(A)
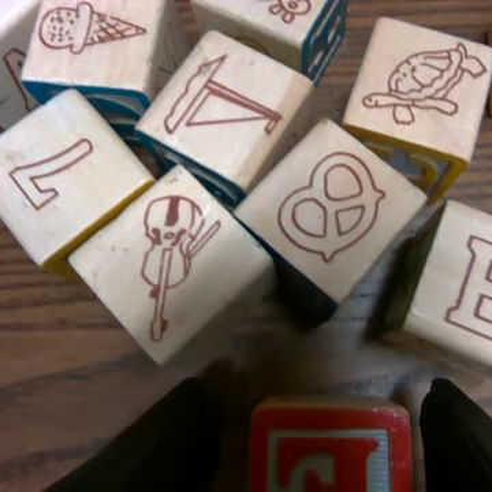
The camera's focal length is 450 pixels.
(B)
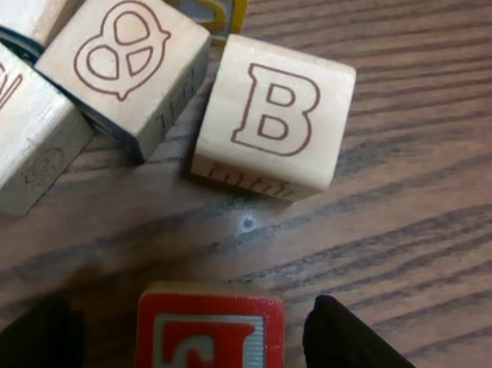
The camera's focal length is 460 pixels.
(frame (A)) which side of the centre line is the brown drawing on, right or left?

right

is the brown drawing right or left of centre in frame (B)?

left

